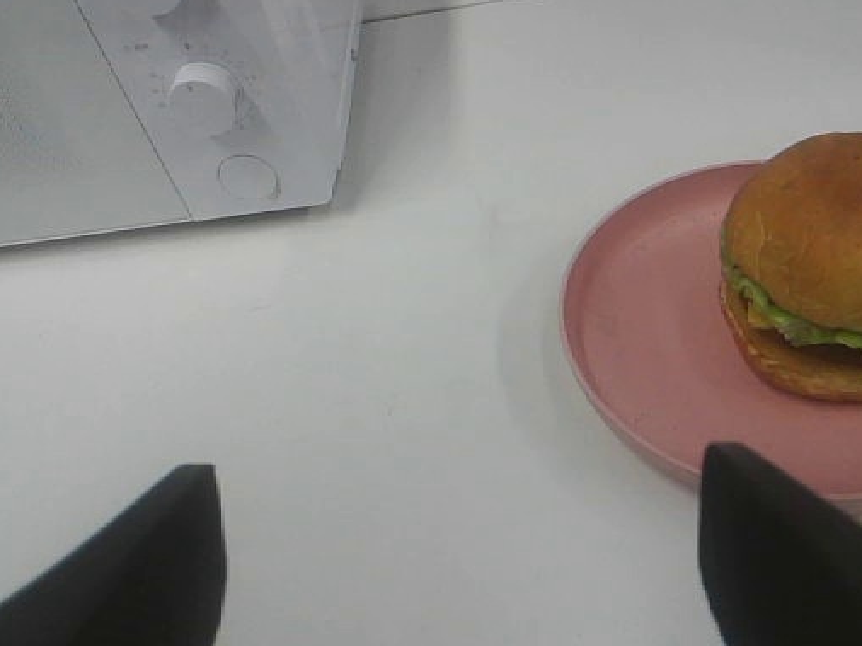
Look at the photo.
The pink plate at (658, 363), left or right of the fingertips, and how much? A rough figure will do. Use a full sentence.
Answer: To line the gripper up with the pink plate, it needs to move 11 centimeters to the right.
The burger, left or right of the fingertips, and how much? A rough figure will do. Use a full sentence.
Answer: To line the gripper up with the burger, it needs to move 16 centimeters to the right.
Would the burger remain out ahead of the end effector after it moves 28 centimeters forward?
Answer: No
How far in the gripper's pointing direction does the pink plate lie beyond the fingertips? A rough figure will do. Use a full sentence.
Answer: In the gripper's forward direction, the gap from the tips to the pink plate measures 29 centimeters.
